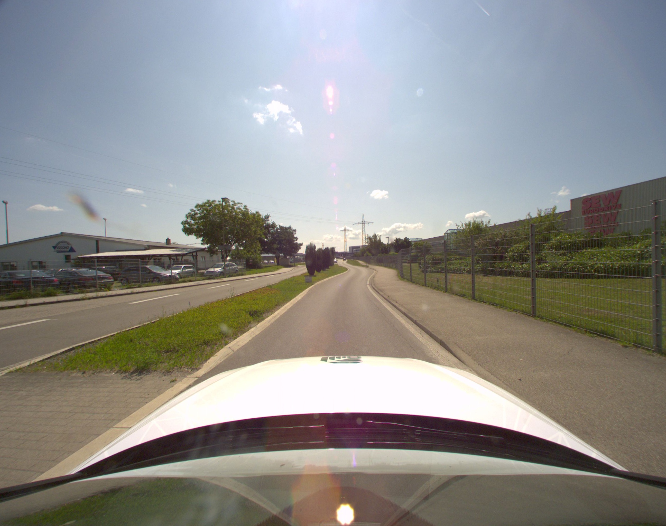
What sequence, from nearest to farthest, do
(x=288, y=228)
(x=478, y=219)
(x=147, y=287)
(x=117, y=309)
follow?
(x=117, y=309), (x=147, y=287), (x=478, y=219), (x=288, y=228)

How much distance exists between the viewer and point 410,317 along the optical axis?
6.39 metres

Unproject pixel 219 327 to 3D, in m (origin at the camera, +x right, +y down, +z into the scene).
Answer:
(-2.56, 1.40, 5.38)

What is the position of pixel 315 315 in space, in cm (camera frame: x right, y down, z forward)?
(-63, 153, 712)

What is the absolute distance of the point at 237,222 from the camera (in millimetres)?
37236

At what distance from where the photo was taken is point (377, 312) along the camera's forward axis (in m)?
7.25

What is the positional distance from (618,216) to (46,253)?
292 ft

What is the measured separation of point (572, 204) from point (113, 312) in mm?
71212

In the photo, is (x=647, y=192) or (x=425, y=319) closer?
(x=425, y=319)

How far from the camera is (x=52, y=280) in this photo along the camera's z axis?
13.4 m

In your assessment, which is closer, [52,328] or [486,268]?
[52,328]

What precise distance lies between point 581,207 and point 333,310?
64898 mm

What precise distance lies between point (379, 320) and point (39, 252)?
164 feet

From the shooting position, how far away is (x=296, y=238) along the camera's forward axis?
61471 millimetres

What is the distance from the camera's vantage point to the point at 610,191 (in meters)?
44.0

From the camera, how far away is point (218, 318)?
6.30 metres

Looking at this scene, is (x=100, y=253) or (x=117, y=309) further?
(x=100, y=253)

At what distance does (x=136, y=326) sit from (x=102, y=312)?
13.7ft

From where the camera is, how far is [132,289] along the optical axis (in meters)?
14.6

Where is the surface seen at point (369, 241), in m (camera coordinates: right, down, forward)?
(9.57, -6.19, 75.89)

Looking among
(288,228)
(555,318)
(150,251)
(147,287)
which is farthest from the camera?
(288,228)

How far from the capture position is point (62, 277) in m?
13.5

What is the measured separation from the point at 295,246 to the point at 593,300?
59.6 metres
